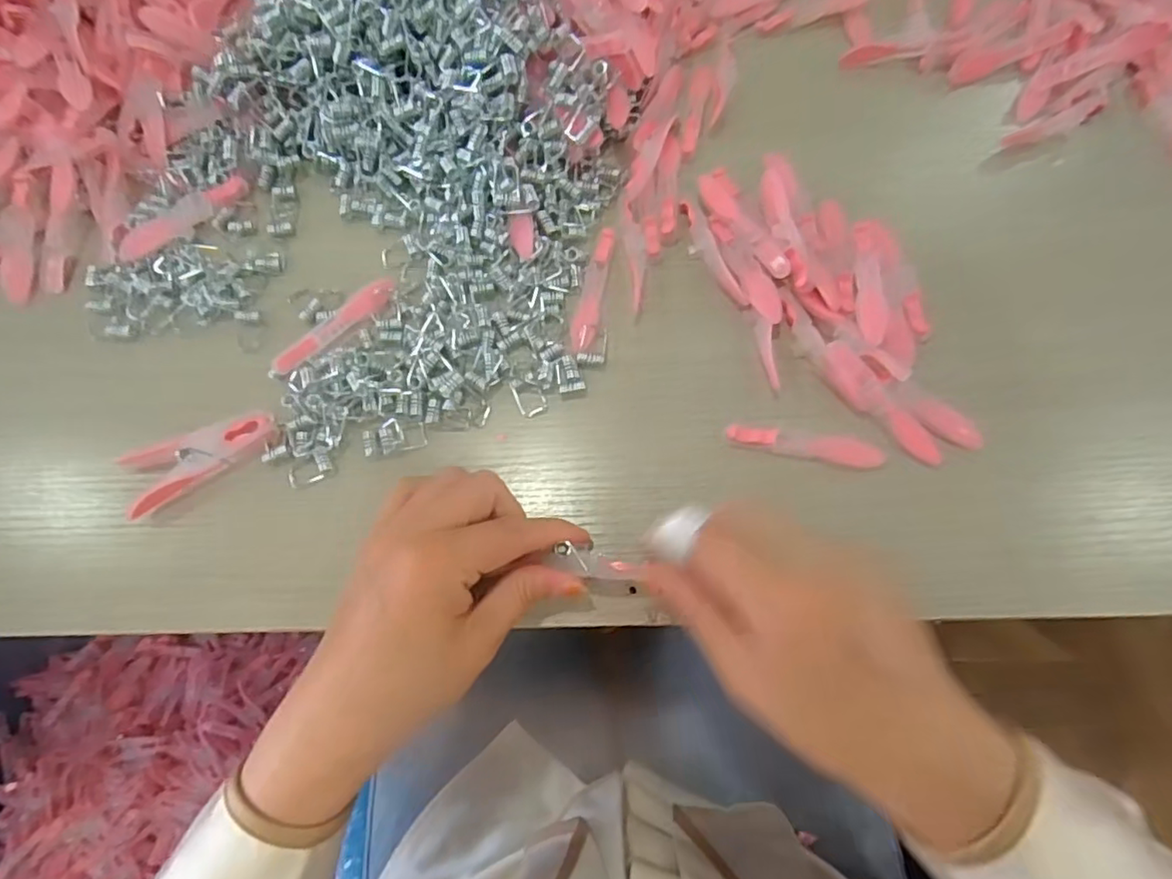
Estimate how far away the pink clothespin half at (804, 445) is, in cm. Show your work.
Edge pixels: (726, 429), (885, 459)
Physical size ≈ 8.2 cm
Size in pixels = √((885 − 726)² + (459 − 429)²) = 162 px
Focal length ≈ 600 px
Distance from the camera = focal length × physical size ÷ size in pixels = 600 × 8.2 ÷ 162 = 30.4 cm
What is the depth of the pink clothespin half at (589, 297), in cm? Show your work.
Edge pixels: (611, 227), (576, 353)
Physical size ≈ 7.3 cm
Size in pixels = √((611 − 576)² + (353 − 227)²) = 131 px
Distance from the camera = focal length × physical size ÷ size in pixels = 600 × 7.3 ÷ 131 = 33.4 cm
